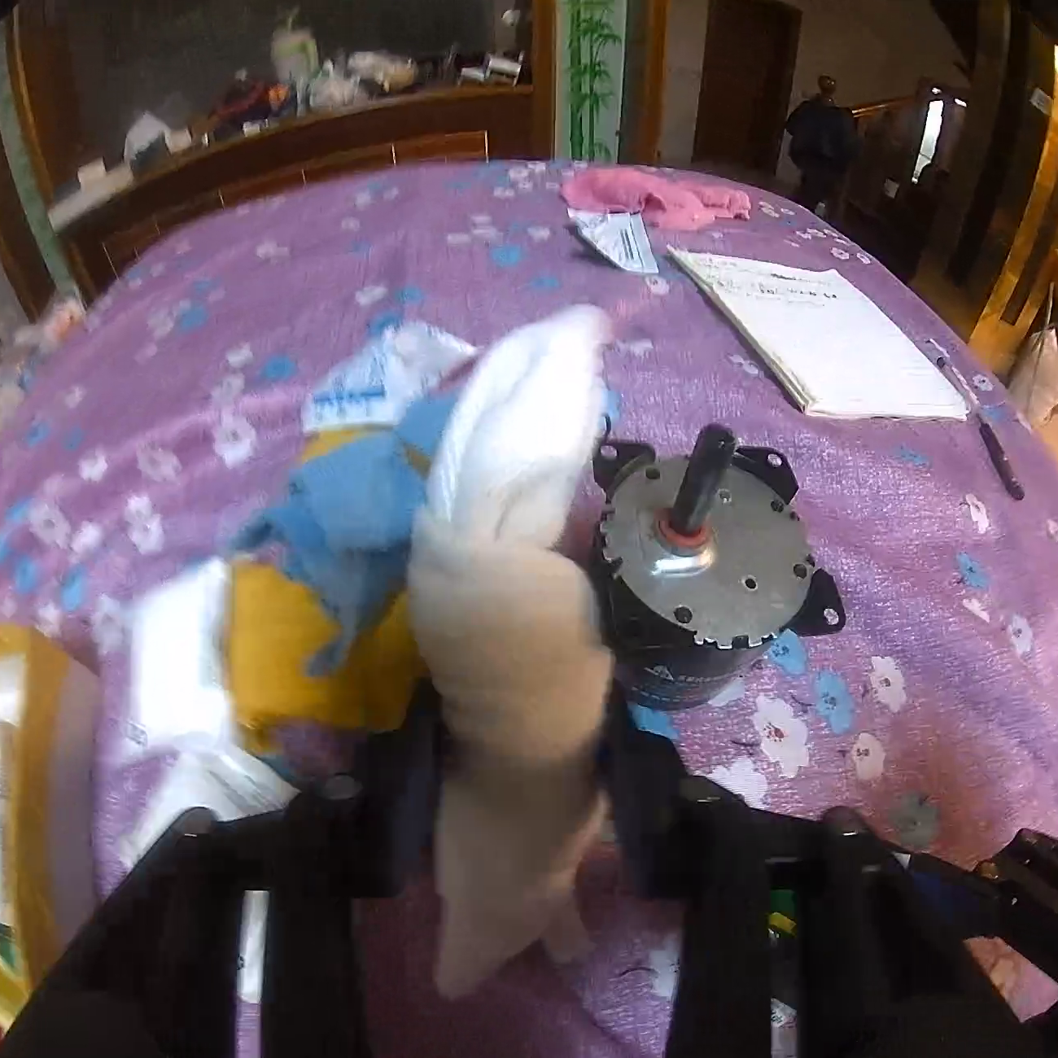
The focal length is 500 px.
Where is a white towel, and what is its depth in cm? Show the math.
Pixel: (516, 587)
Opposite edges: (421, 654), (609, 651)
Size in the image = sqrt((609 - 421)^2 + (654 - 651)^2) = 188 px
Real size ≈ 4.2 cm
Distance from the camera = focal length * real size / size in the image = 500 * 4.2 / 188 = 11.2 cm
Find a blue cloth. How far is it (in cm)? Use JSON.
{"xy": [353, 513], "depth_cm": 10.2}
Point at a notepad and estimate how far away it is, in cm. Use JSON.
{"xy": [825, 343], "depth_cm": 25.9}
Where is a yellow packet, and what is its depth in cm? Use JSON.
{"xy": [296, 652], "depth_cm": 12.8}
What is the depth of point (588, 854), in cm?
12.1
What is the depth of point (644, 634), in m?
0.114
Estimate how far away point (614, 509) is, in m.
0.121
